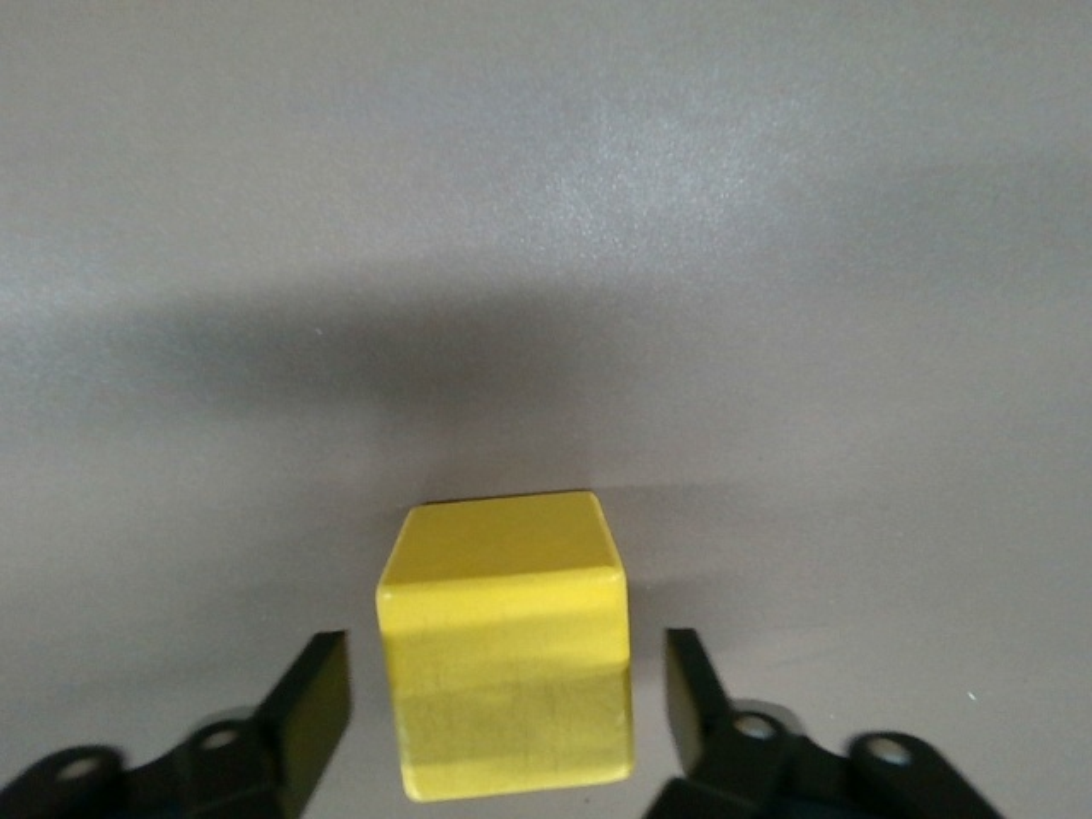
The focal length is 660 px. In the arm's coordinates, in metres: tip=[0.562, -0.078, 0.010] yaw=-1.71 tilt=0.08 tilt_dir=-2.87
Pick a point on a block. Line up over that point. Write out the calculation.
Block: pixel (505, 664)
Where the gripper would land: (506, 652)
Offset right in the picture ≈ 0.001 m
Offset up in the picture ≈ 0.017 m
Picture right, in the arm's axes = (cos(yaw), sin(yaw)) = (cos(-1.71), sin(-1.71)) = (-0.139, -0.990)
Picture up, in the arm's axes = (-sin(yaw), cos(yaw)) = (0.990, -0.139)
Move = offset right * picture right + offset up * picture up = 0.001 * (-0.139, -0.990) + 0.017 * (0.990, -0.139) = (0.017, -0.003) m
New position = tip + move = (0.562, -0.078) + (0.017, -0.003) = (0.579, -0.081) m
Length of the move = sqrt(0.017^2 + (-0.003)^2) = 0.017 m
Lined up already (within 0.02 m)? 0.017 < 0.02, so yes
